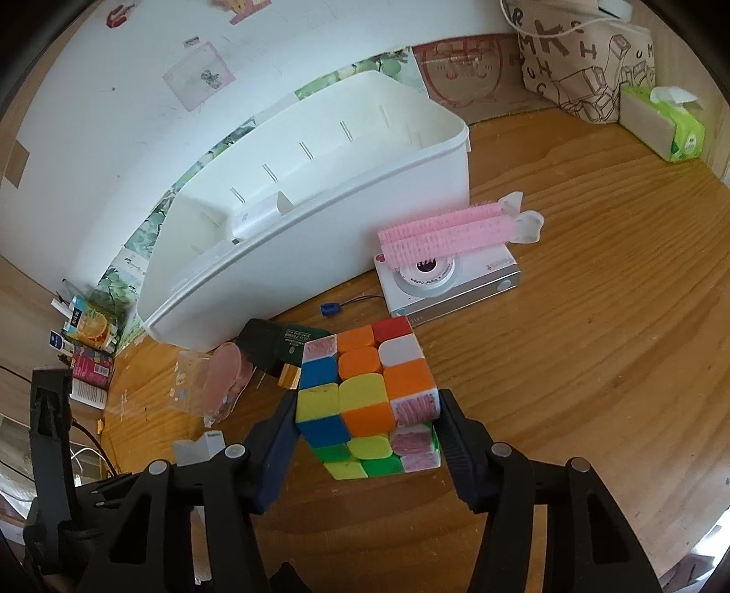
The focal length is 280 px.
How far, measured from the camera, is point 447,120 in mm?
148

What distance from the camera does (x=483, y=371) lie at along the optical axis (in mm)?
161

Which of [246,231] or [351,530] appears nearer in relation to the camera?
[351,530]

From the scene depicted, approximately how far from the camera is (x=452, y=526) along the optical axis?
0.421ft

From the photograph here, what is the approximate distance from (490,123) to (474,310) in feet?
0.825

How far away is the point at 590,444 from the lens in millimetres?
116

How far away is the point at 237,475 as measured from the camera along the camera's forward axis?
67 millimetres

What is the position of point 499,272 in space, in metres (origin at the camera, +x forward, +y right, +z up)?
(0.161, 0.081, 0.032)

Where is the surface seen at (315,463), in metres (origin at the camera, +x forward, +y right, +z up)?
(0.176, -0.038, -0.097)

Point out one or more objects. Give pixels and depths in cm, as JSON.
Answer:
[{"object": "scrambled puzzle cube", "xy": [365, 401], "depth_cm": 10.1}, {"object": "white plastic organiser bin", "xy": [319, 237], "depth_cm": 17.1}, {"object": "pink hair roller clip", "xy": [456, 232], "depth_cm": 15.4}]

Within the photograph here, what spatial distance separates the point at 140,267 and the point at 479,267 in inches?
21.39

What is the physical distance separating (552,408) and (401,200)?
15.5cm

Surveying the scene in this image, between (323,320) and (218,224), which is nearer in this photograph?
(323,320)

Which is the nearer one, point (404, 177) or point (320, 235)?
point (404, 177)

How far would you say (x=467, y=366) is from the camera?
0.166 m

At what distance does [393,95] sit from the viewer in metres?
0.220

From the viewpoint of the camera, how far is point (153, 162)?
253 mm

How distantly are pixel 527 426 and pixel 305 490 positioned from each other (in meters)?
0.153
